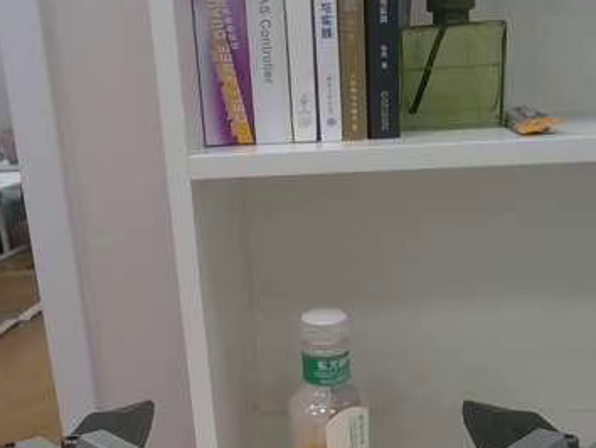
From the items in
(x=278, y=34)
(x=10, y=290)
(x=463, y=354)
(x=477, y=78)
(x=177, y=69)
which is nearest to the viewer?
(x=177, y=69)

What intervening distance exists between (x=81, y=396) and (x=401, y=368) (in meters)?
0.398

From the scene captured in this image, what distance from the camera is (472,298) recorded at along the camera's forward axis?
0.754 meters

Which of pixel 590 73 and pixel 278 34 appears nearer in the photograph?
pixel 278 34

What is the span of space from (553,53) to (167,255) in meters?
0.471

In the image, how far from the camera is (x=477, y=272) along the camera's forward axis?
74.7 cm

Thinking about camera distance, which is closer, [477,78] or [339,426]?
[339,426]

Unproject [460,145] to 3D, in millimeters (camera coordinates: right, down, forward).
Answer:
(117, -56, 487)

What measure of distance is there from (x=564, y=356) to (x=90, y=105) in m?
0.609

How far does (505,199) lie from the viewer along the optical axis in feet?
2.385

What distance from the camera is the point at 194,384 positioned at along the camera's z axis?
0.539m

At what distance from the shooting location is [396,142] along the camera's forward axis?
51.7 cm

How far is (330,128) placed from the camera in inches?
21.28

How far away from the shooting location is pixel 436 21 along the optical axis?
1.924ft

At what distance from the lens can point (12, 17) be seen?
0.722 metres

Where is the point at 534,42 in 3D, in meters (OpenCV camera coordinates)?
(0.240, -0.183, 0.692)

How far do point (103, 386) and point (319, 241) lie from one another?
0.332m

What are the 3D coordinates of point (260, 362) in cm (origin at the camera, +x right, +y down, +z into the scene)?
(-4.6, 16.8, 79.0)

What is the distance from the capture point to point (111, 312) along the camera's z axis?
797mm

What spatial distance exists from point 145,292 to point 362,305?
0.848ft

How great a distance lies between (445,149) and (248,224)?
31.7 cm

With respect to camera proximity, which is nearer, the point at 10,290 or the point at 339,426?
the point at 339,426

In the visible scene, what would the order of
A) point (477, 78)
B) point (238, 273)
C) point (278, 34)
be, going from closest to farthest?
1. point (278, 34)
2. point (477, 78)
3. point (238, 273)
